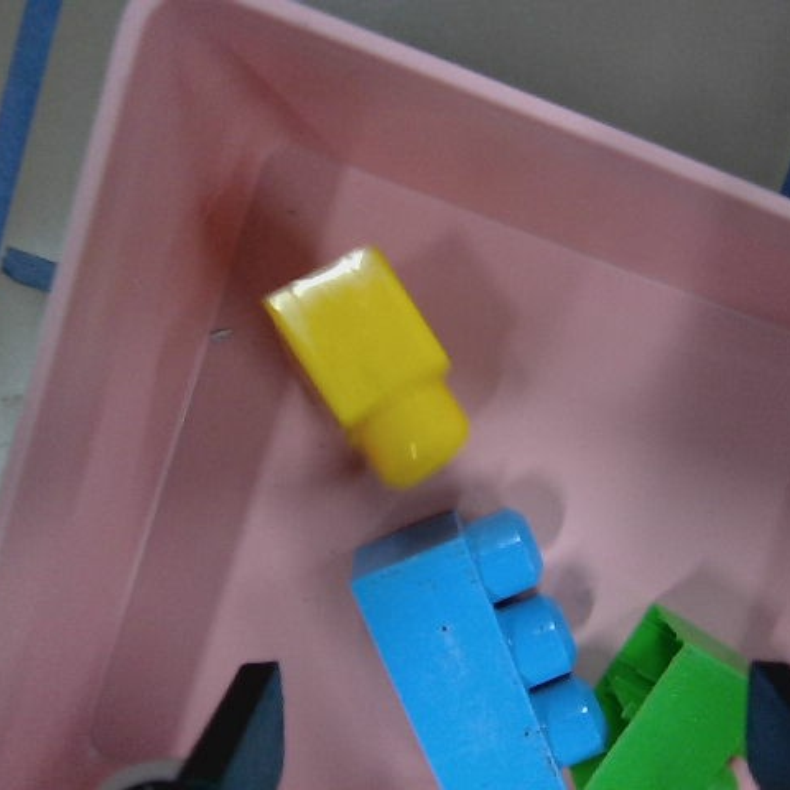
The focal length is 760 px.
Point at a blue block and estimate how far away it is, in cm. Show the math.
Location: (478, 657)
Edge pixels: (399, 691), (566, 626)
Apparent span = √((566 − 399)² + (691 − 626)²) = 179 px
Actual span ≈ 5.6 cm
Depth = focal length × actual span / apparent span = 760 × 5.6 / 179 = 23.8 cm
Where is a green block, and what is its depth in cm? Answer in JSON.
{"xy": [672, 692], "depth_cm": 24.5}
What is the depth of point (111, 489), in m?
0.21
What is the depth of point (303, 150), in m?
0.24
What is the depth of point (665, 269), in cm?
24.0
